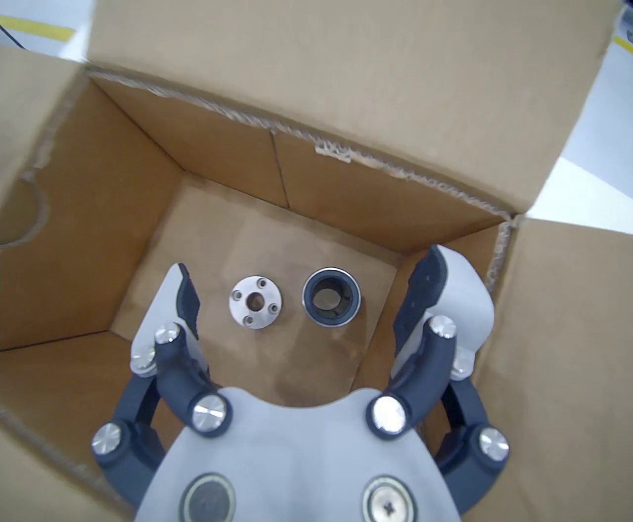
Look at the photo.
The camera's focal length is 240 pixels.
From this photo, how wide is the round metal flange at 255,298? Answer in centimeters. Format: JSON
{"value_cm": 5.5}
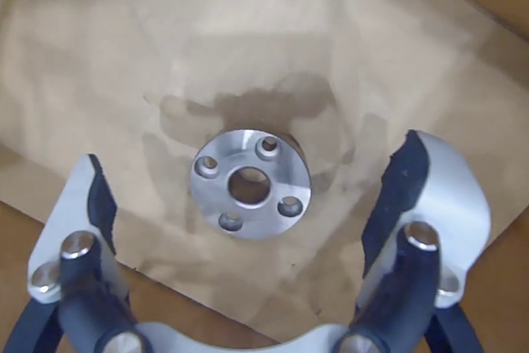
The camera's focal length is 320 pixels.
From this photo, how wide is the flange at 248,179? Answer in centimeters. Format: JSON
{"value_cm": 5.4}
